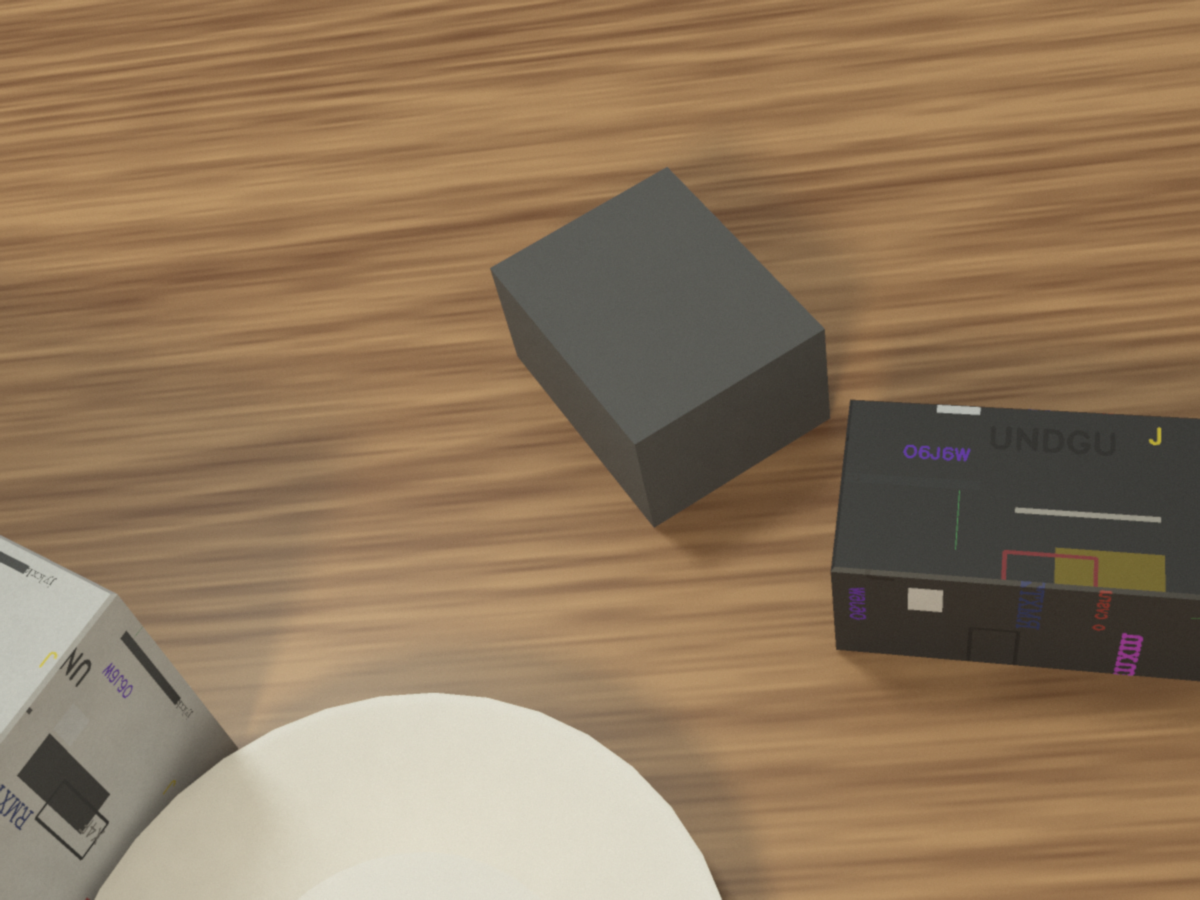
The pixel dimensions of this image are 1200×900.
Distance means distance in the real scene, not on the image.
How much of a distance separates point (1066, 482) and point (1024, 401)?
0.199 feet

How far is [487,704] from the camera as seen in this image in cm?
36.4

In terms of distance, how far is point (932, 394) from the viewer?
1.359 ft

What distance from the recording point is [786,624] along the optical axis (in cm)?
38.4

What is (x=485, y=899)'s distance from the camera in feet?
1.16

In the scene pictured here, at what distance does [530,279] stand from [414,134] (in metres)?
0.11

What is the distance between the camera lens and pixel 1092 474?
1.155ft

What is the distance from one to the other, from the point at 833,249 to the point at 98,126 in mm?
234

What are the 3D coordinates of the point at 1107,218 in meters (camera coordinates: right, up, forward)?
(0.133, 0.061, 0.437)

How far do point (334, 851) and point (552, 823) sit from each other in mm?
49

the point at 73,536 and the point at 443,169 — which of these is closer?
the point at 73,536

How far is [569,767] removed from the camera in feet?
1.17

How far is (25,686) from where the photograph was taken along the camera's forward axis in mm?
317

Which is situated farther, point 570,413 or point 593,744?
point 570,413

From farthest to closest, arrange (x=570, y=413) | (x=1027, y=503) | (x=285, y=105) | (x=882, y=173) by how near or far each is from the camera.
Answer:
(x=285, y=105) → (x=882, y=173) → (x=570, y=413) → (x=1027, y=503)

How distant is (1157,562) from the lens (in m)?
0.34

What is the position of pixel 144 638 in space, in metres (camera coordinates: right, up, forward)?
(-0.093, -0.038, 0.340)
